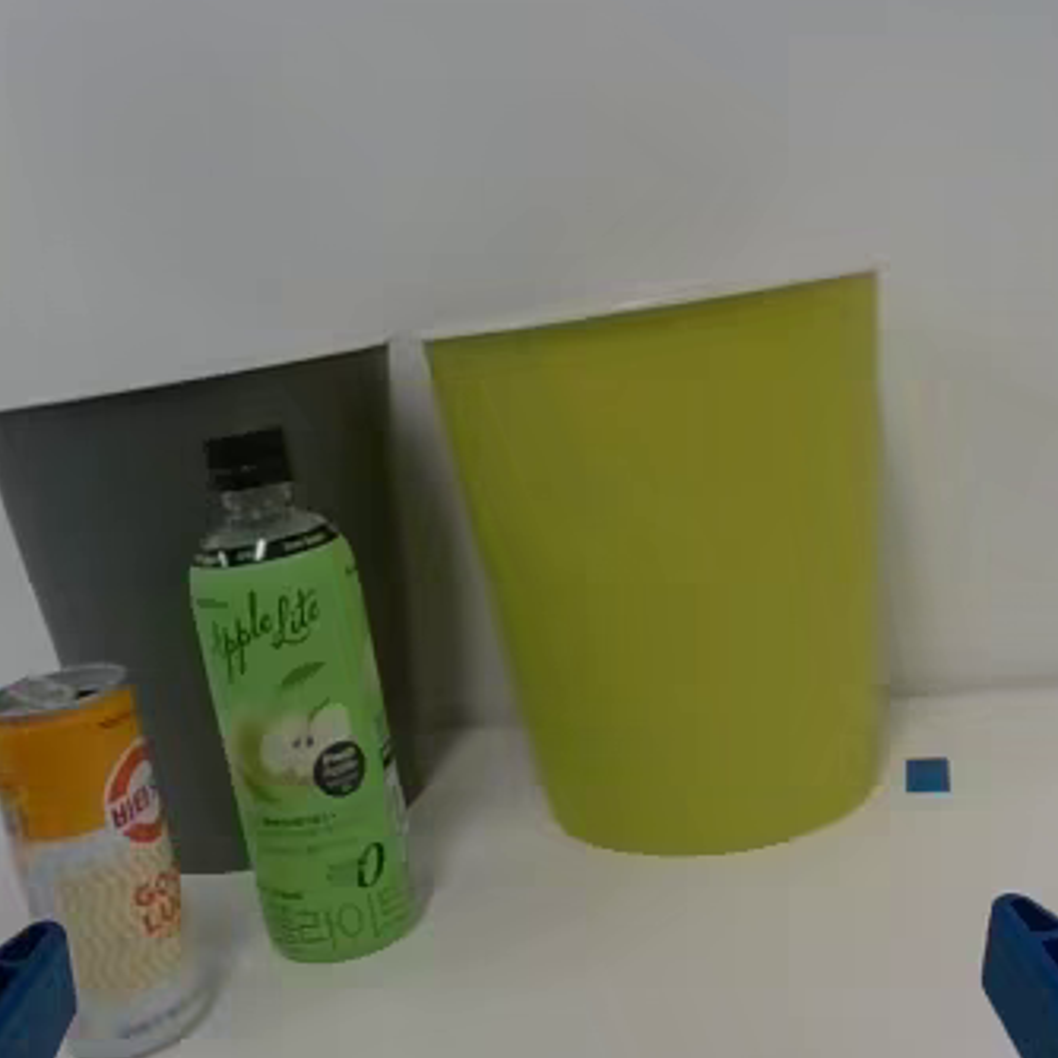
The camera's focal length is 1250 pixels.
Operator: If someone accidentally deleted half the image and the black cap located at column 264, row 451 vanished, which half went, right or left?
A. right
B. left
Robot: B
Operator: After a pan to centre the green-labelled bottle located at column 280, row 616 that stops halfway, on which side of centre does the green-labelled bottle located at column 280, row 616 remain, right or left?
A. right
B. left
Robot: B
Operator: If I add a logo on one half, which half makes it overlap the black cap located at column 264, row 451, left or right?
A. left
B. right
Robot: A
